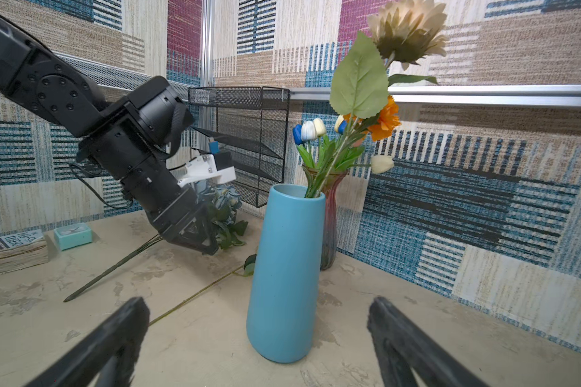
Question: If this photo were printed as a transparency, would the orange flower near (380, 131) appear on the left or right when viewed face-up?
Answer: Right.

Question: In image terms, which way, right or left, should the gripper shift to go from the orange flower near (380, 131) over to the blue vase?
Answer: Left.

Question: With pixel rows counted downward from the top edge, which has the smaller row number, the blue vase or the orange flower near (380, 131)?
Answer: The orange flower.

